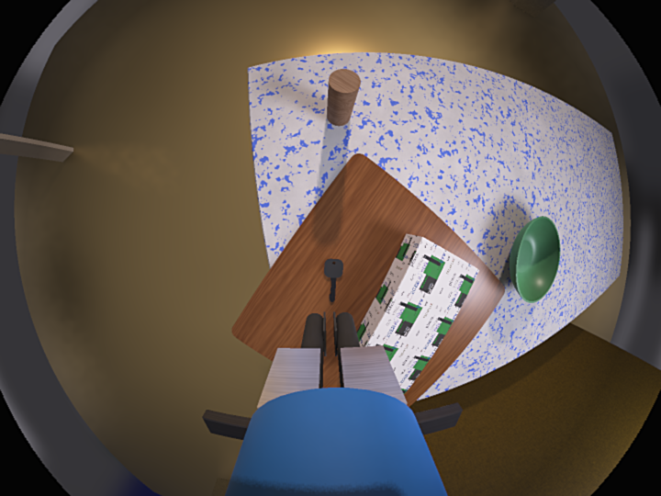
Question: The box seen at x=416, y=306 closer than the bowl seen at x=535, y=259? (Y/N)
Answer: Y

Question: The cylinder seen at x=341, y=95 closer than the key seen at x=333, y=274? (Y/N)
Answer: Y

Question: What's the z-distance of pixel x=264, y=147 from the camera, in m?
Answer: Maybe 0.257 m.

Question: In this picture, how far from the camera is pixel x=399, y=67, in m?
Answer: I'd estimate 0.246 m.

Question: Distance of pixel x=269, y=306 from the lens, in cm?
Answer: 28.1 cm from the camera.

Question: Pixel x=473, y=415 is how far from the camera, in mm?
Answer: It's roughly 465 mm from the lens.

